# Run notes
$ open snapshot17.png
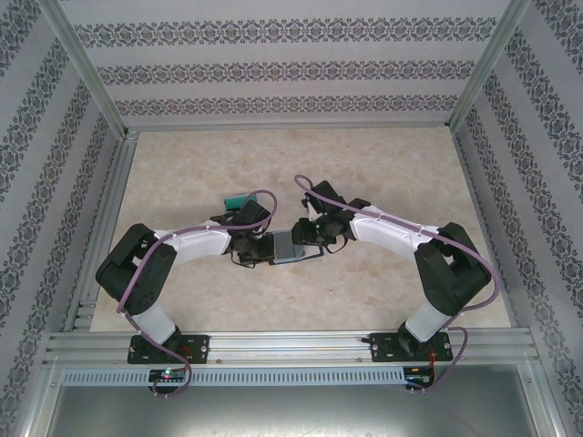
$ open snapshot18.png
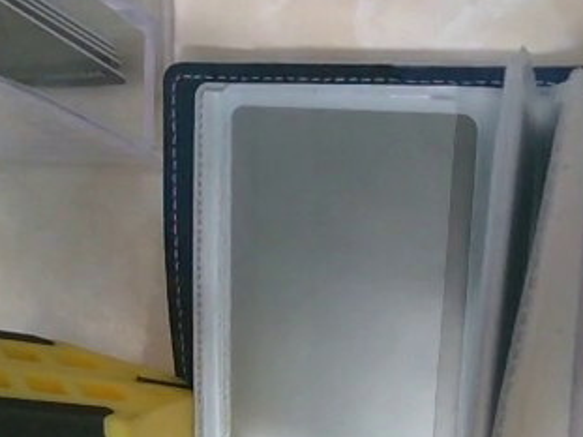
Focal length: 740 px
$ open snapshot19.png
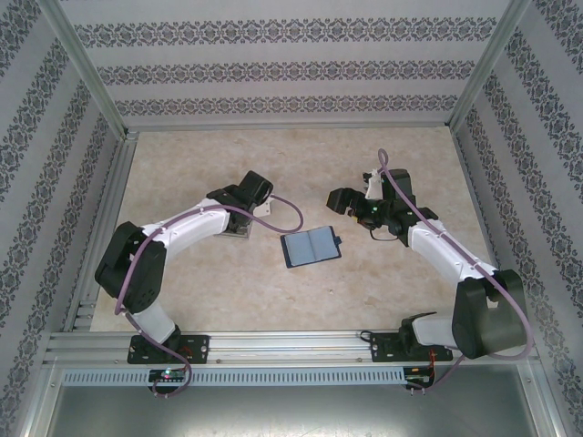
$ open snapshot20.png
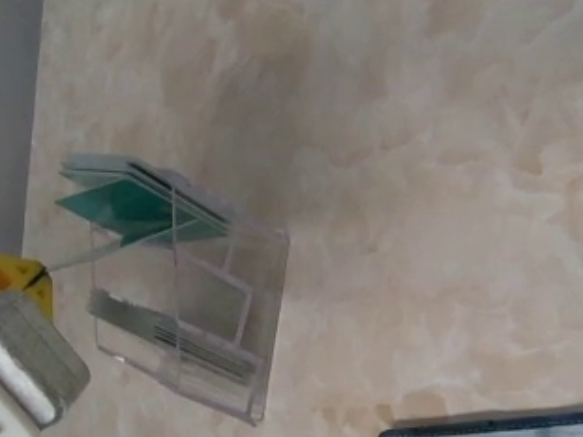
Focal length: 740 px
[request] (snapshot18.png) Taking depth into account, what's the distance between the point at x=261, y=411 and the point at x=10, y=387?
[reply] 50 millimetres
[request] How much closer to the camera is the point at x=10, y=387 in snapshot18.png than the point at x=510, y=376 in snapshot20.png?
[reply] 97 millimetres
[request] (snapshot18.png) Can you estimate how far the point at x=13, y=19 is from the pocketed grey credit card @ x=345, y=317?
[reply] 90 millimetres
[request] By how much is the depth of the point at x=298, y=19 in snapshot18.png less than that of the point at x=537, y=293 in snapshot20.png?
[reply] 80 millimetres
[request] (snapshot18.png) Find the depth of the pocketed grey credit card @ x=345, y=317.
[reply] 147 millimetres
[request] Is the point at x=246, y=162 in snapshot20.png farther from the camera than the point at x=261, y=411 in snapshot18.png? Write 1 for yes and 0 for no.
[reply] 1
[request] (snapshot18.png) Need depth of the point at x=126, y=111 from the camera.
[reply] 192 millimetres
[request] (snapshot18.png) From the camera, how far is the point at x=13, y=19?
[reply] 161 millimetres
